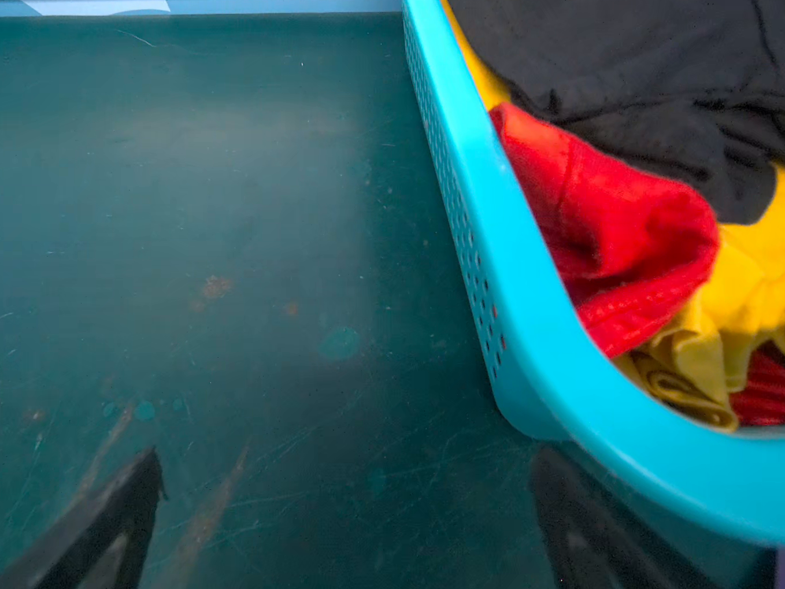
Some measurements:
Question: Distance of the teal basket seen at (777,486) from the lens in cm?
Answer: 5.6 centimeters.

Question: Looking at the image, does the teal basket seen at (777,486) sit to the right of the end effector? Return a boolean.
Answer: True

